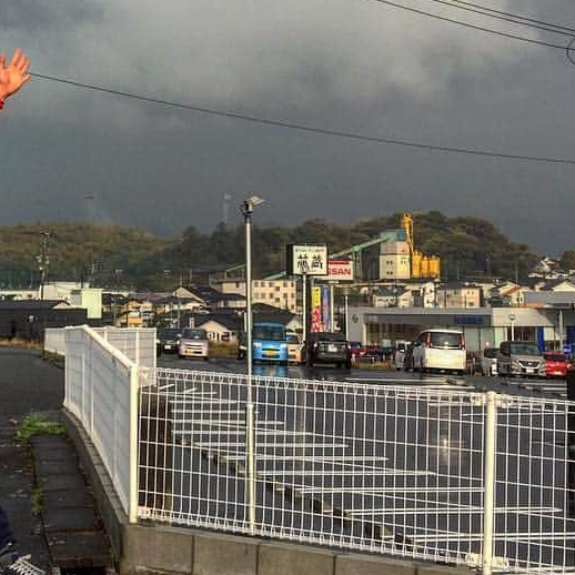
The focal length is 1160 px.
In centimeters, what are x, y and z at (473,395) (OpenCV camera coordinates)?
(90, 52, 585)

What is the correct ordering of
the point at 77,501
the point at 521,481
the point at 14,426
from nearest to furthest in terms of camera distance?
the point at 521,481 < the point at 77,501 < the point at 14,426

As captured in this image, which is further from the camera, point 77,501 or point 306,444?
point 77,501

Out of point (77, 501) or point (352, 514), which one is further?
point (77, 501)

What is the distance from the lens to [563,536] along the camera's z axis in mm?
5825

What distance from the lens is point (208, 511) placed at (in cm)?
630

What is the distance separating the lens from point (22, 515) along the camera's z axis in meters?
7.98

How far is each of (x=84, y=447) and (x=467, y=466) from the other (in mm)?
4715

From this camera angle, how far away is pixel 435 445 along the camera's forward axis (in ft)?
19.3

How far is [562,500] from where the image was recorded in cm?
597

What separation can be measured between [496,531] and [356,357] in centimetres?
5470

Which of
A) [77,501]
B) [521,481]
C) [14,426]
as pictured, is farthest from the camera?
[14,426]

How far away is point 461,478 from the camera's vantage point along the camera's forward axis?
590 centimetres

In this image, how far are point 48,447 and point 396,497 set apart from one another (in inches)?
226

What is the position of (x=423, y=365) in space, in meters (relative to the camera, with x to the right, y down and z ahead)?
(4.78, 2.74, 42.35)

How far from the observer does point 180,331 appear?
6259cm

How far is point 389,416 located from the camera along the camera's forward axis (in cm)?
584

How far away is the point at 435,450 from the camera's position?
19.5ft

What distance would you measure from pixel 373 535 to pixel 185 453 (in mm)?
1090

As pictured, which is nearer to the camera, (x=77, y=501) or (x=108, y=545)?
(x=108, y=545)

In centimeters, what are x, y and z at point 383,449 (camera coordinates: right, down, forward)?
(47, 79, 590)

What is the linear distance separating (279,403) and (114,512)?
4.20ft

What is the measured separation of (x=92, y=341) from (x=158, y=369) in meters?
3.87
